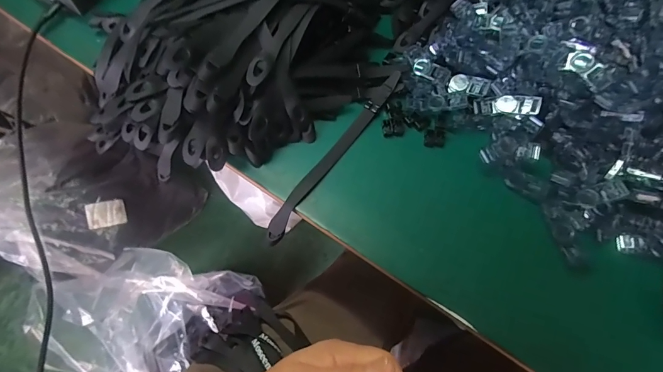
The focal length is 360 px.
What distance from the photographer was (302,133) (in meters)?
0.351

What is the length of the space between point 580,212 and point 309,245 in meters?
0.815

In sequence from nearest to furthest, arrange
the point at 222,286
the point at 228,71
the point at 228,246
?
the point at 228,71 → the point at 222,286 → the point at 228,246

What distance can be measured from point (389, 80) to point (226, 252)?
817 millimetres

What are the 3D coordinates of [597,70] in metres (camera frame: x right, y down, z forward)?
(0.245, -0.106, 0.329)

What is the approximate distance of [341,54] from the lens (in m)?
0.365

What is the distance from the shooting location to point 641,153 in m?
0.335

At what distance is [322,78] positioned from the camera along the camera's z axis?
353mm

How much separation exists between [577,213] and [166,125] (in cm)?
38.0

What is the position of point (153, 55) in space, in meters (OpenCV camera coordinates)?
(-0.163, -0.119, 0.326)

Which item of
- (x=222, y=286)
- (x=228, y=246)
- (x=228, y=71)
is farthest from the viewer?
(x=228, y=246)

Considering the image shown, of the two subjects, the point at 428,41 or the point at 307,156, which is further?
the point at 428,41

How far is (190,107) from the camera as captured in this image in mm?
307

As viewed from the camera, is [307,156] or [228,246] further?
[228,246]

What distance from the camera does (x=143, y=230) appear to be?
0.949 meters

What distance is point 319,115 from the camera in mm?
357

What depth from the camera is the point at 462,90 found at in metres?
0.367

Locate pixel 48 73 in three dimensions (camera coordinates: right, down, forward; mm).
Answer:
(-850, -337, 1071)

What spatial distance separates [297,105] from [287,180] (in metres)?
0.070

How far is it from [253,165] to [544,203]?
272mm

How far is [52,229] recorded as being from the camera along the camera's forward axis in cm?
83.5

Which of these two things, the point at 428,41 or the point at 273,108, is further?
the point at 428,41

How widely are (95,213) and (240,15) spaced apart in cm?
76.1
